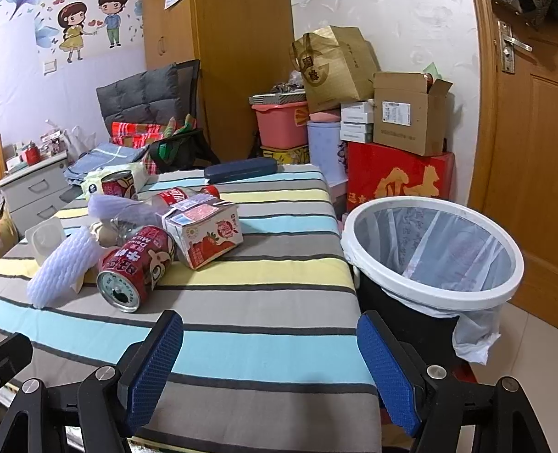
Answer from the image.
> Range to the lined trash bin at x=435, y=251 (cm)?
Approx. 40.9 centimeters.
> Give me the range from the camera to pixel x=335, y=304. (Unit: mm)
Approx. 227 millimeters.
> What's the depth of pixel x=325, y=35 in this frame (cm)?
Approx. 82.8 centimeters.
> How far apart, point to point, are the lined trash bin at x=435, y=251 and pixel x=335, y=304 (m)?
Approx. 0.276 meters.
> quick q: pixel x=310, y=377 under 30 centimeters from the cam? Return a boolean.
True
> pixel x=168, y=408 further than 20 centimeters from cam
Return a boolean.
False
